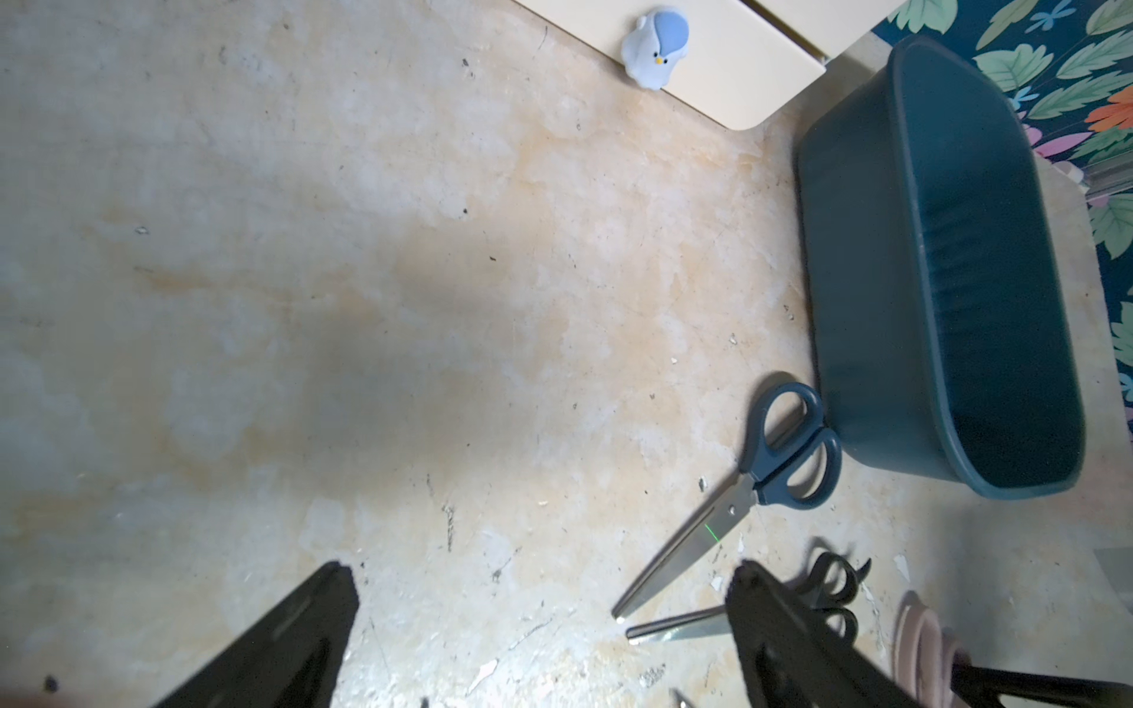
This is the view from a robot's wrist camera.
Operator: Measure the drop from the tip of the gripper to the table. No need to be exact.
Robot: 7cm
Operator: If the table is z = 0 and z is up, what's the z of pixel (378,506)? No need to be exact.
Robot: 0cm
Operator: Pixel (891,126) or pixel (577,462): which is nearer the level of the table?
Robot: pixel (577,462)
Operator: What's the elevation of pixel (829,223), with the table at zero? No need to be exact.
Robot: 2cm
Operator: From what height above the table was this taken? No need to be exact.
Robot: 17cm
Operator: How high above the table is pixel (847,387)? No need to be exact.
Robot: 2cm
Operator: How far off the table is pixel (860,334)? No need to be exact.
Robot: 3cm
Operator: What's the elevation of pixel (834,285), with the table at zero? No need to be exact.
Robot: 2cm
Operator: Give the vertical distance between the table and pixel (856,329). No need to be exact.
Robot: 3cm
